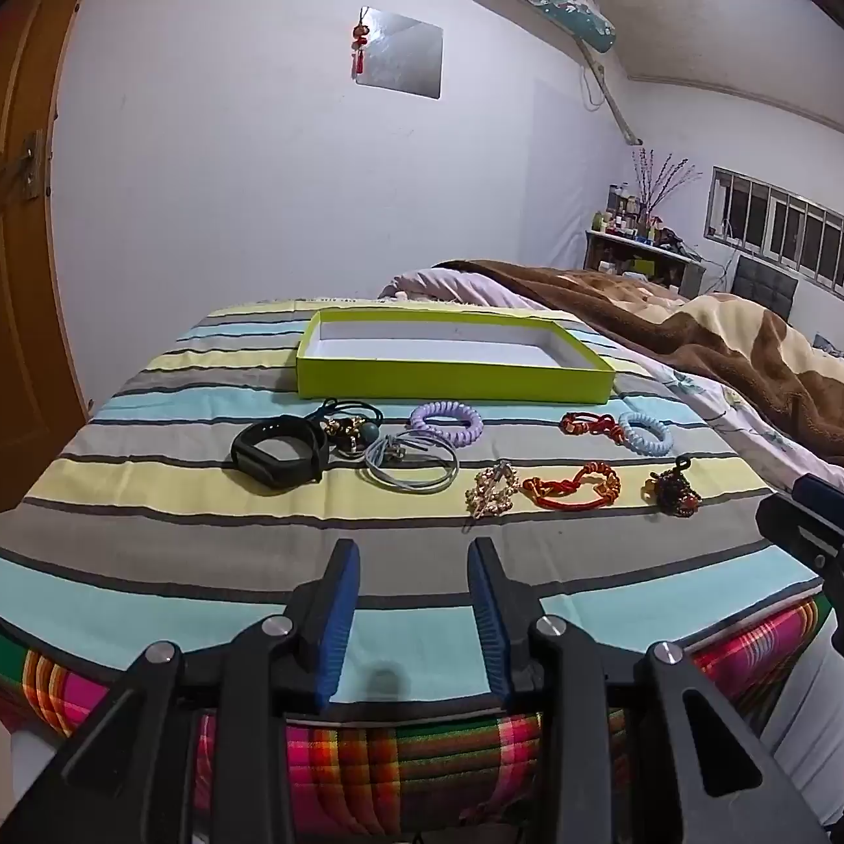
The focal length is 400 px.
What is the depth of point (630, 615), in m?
0.154
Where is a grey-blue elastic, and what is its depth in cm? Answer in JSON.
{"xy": [419, 441], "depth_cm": 27.1}
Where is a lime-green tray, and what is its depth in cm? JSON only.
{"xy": [498, 347], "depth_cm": 43.8}
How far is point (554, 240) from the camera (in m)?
1.998
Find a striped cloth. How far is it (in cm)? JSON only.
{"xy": [383, 780], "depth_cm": 10.2}
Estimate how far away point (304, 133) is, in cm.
102.7
